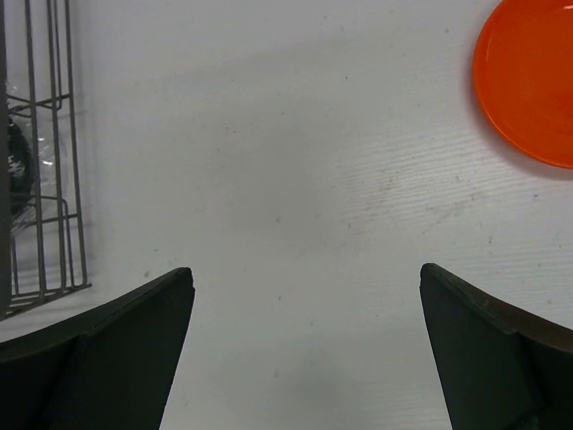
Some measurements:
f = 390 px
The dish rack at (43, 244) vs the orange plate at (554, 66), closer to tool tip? The orange plate
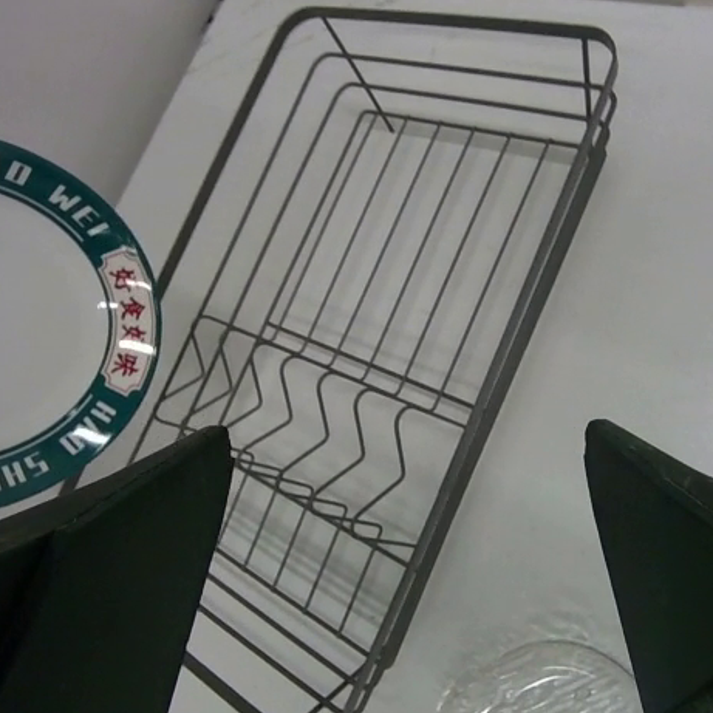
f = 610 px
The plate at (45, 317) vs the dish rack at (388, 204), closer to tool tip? The plate
